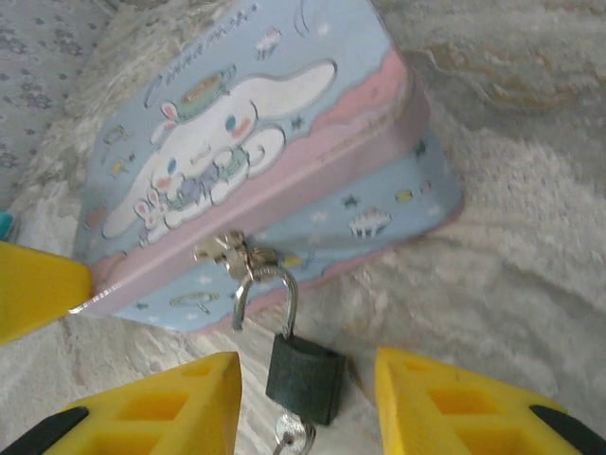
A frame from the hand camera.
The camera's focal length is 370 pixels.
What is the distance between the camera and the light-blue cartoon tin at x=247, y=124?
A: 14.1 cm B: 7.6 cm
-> A: 14.1 cm
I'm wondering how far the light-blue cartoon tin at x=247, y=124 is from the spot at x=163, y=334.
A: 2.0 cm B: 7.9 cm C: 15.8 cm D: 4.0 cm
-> C: 15.8 cm
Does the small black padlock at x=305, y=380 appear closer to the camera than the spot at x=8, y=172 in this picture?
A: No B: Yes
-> B: Yes
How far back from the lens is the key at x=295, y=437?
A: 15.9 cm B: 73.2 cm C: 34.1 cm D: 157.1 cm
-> A: 15.9 cm
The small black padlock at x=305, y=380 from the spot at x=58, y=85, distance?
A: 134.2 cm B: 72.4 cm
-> B: 72.4 cm
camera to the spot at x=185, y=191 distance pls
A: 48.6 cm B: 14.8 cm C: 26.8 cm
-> B: 14.8 cm
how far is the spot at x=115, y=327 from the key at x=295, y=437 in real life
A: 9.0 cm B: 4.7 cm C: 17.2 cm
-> C: 17.2 cm
